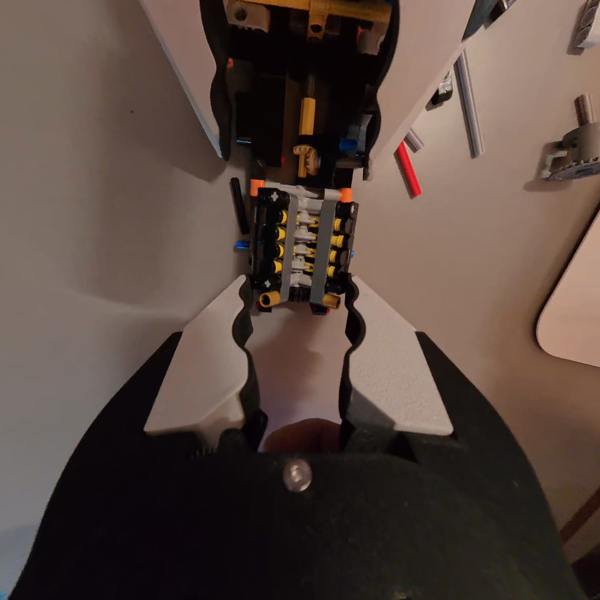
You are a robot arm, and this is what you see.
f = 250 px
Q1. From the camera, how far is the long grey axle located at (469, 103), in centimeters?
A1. 13.9 centimeters

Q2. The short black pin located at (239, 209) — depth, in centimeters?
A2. 14.7 centimeters

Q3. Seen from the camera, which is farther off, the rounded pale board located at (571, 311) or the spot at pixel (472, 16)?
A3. the rounded pale board located at (571, 311)

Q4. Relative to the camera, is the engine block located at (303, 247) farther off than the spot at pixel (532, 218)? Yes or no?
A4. no

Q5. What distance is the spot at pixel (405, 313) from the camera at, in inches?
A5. 7.0 inches

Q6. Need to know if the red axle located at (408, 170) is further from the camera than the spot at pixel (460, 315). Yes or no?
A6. no

